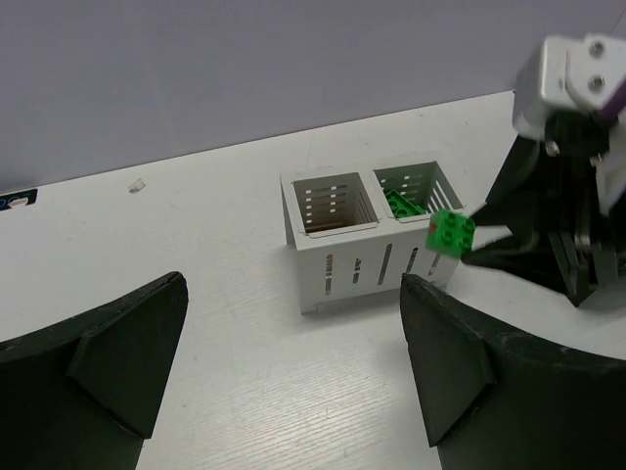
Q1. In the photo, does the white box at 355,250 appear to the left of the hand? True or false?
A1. false

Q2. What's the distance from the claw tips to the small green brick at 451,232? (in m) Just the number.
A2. 0.199

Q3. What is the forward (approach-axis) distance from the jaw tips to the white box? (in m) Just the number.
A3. 0.151

